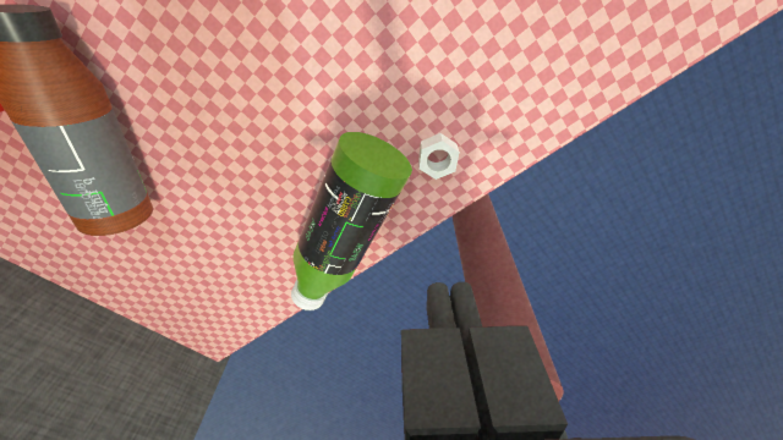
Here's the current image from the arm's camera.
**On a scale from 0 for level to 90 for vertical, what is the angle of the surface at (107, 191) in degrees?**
48

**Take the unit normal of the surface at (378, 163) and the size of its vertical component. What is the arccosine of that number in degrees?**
90

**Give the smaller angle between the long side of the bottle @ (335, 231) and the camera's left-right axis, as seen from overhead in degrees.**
65

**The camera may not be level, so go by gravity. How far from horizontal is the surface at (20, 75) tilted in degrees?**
26

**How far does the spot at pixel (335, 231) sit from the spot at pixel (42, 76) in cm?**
18

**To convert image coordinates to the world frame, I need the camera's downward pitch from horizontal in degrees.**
53

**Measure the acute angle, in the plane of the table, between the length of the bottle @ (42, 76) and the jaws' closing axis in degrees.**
83

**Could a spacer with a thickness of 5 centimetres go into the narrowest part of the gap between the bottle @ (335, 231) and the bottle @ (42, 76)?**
yes

